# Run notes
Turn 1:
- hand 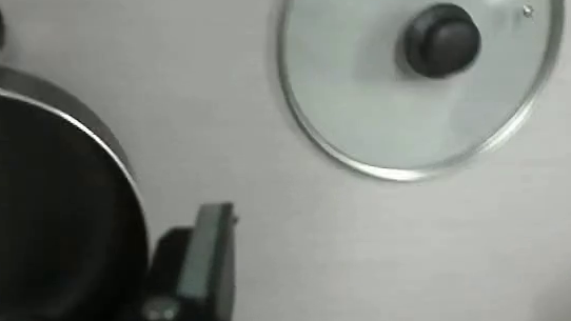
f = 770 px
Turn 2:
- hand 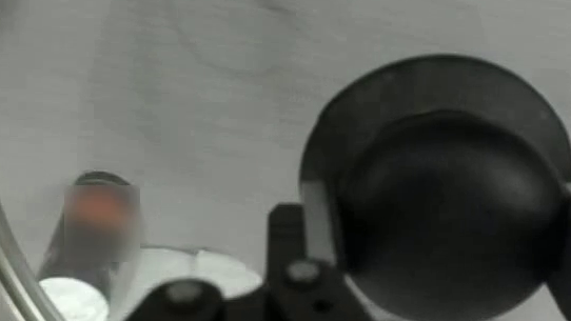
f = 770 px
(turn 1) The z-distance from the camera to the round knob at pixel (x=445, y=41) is fifty-nine centimetres.
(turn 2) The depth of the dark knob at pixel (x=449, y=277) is sixteen centimetres.
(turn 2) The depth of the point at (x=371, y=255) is sixteen centimetres.
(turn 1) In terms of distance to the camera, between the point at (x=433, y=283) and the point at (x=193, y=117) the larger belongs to the point at (x=433, y=283).
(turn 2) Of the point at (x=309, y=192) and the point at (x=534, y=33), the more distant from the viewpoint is the point at (x=534, y=33).
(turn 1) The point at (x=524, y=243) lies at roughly seventy-two centimetres from the camera.
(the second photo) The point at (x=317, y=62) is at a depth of forty-one centimetres.
